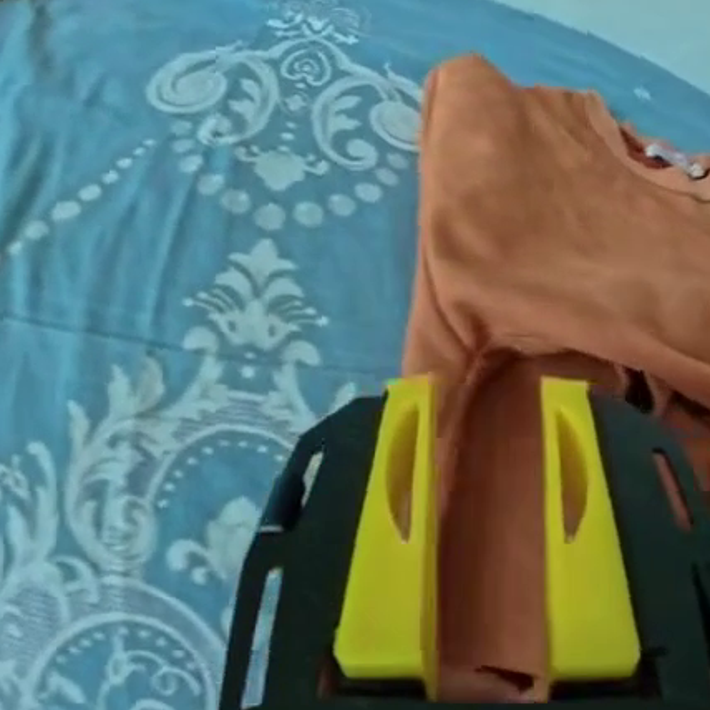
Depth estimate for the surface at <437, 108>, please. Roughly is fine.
36 cm
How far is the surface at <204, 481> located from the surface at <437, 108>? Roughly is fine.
32 cm
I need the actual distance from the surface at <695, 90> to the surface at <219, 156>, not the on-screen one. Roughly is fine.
73 cm
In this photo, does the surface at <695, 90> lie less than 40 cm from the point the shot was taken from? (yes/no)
no
